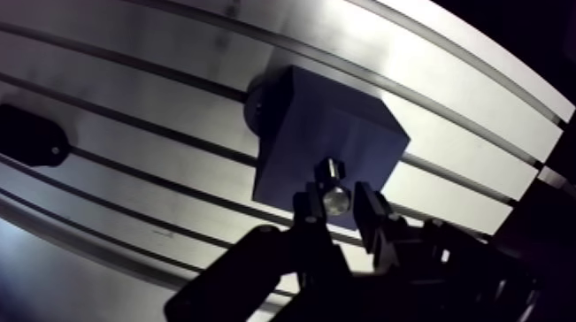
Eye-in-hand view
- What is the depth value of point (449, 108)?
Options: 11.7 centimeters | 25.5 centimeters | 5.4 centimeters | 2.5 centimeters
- 25.5 centimeters
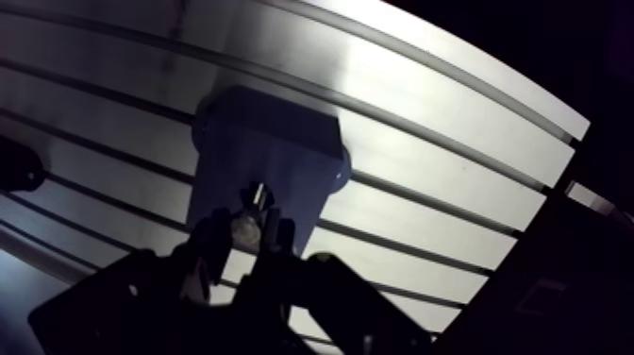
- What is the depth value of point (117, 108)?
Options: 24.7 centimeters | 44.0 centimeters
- 24.7 centimeters
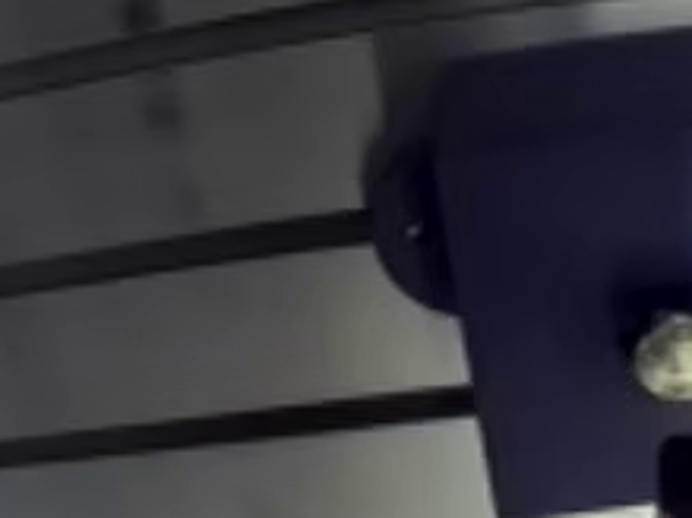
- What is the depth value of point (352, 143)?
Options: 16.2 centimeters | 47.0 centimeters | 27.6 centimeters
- 27.6 centimeters
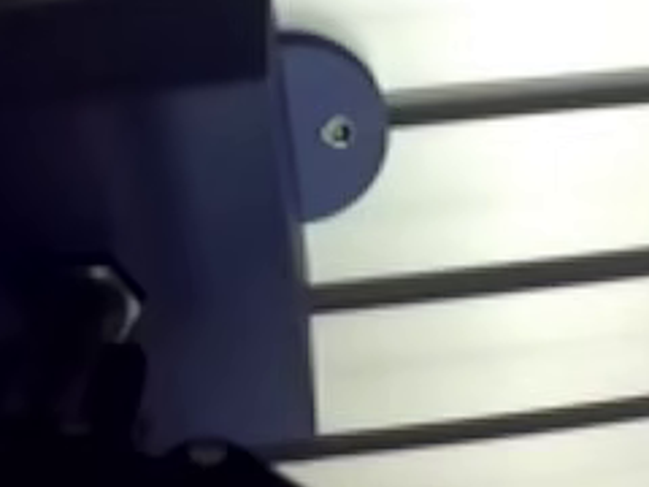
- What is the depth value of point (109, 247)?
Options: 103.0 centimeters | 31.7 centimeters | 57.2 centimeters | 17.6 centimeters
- 17.6 centimeters
